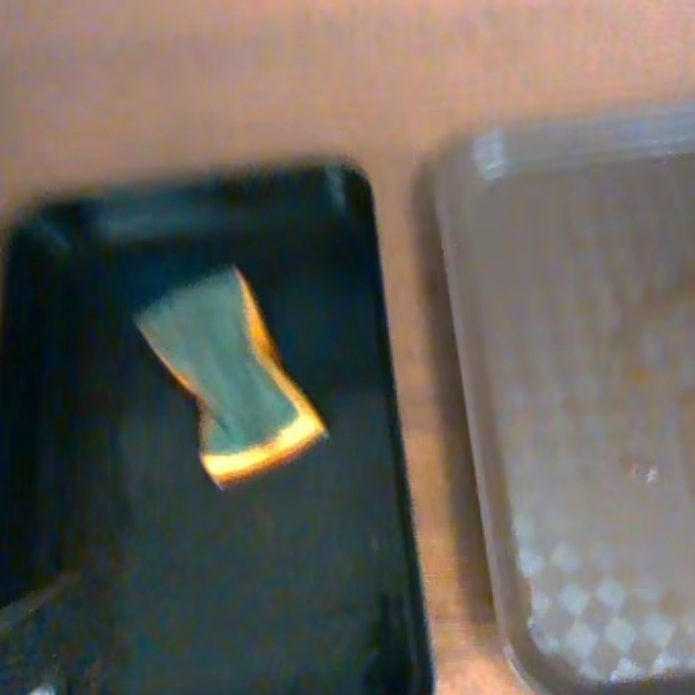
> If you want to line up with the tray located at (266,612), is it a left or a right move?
left
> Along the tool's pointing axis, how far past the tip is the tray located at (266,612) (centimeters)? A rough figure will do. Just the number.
15
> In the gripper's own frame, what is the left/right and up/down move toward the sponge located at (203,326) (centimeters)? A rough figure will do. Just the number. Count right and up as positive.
-11, -5
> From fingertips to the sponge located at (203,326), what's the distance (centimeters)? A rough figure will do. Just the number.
26
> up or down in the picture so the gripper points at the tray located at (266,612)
down
